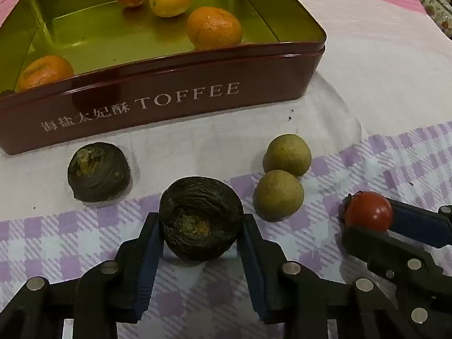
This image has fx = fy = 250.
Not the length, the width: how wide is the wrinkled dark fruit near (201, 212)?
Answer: around 36 millimeters
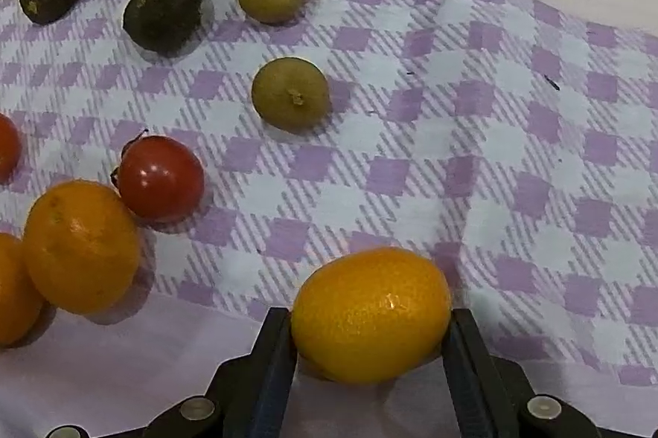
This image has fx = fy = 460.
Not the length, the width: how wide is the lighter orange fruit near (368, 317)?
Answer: around 39 millimeters
